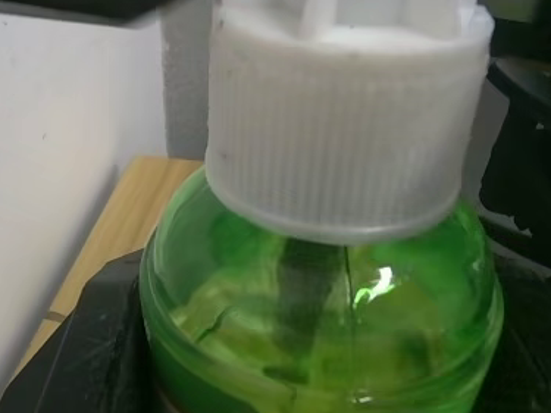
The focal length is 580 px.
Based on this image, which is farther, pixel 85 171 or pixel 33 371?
pixel 85 171

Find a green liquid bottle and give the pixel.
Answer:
[319, 359]

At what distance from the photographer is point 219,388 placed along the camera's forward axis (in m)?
0.061

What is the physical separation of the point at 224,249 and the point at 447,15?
0.103 feet

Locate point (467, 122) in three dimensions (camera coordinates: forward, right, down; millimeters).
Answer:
(59, 19, -8)

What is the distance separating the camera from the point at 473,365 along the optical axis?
0.210 ft

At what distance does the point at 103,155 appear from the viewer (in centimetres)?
51.5

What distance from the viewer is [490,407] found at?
0.071 metres

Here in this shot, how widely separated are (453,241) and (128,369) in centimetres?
3.8

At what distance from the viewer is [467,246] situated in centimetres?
6.6

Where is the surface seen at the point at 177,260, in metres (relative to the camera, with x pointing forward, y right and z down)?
(0.065, -0.011, 0.006)

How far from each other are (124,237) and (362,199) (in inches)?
16.91

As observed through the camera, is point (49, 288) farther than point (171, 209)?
Yes

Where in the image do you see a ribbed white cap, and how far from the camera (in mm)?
(346, 124), 54 mm

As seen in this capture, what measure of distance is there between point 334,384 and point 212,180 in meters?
0.025

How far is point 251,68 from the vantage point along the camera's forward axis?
0.054 meters

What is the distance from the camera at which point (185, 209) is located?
2.65 inches

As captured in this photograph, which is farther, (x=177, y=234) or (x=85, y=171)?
(x=85, y=171)

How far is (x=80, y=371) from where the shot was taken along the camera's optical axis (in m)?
0.061
